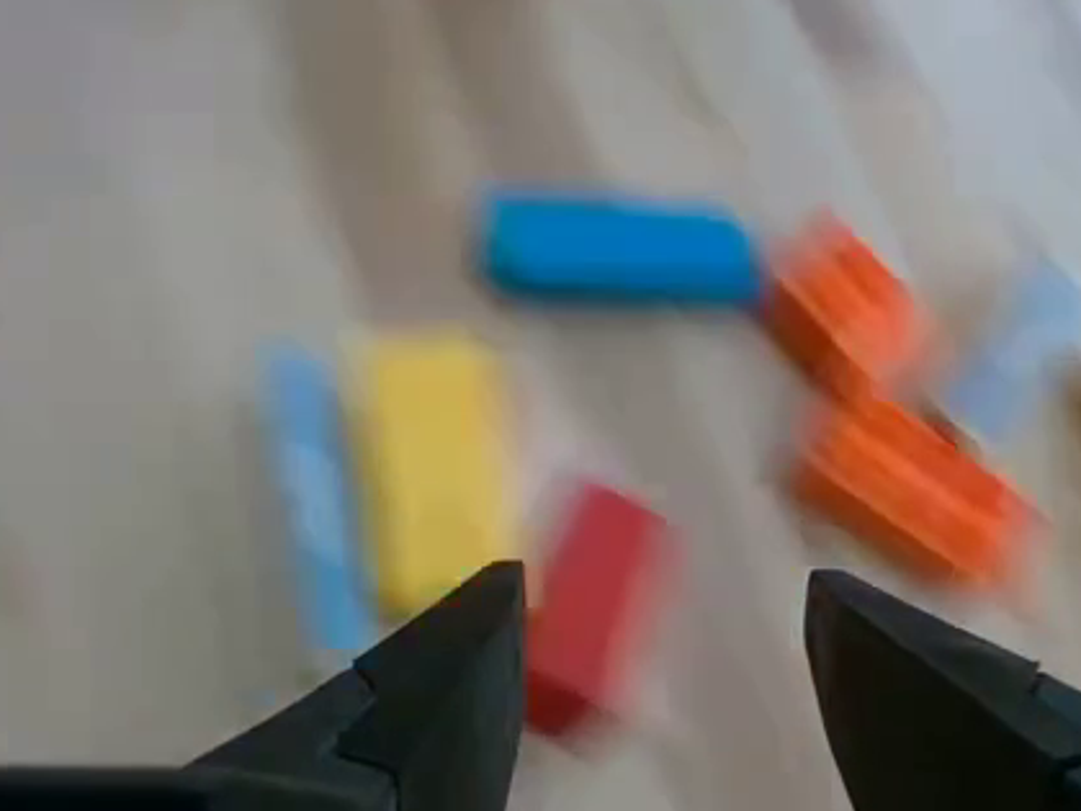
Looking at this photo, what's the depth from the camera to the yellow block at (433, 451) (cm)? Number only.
18.3
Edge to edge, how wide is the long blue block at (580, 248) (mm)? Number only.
29
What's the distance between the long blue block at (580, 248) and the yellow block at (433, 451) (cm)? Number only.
7.5
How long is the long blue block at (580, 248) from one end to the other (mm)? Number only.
78
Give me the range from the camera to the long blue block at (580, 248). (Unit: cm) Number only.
22.4
